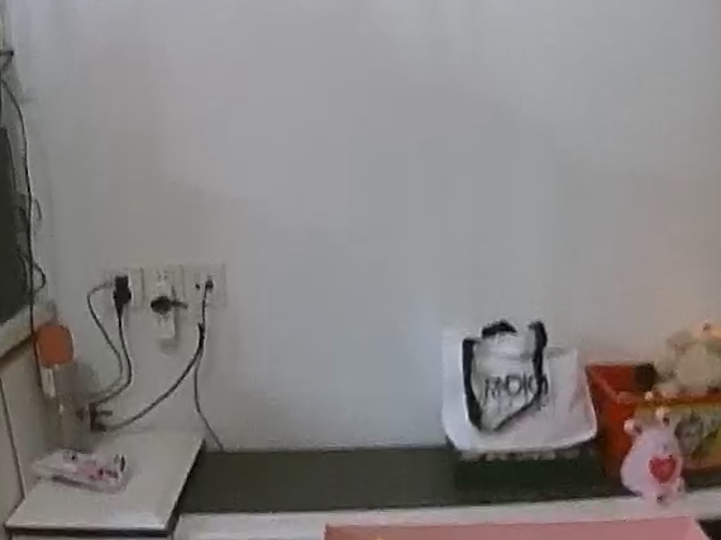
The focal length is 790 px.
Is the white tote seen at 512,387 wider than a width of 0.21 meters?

Yes

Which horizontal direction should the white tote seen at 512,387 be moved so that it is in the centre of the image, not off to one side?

Left

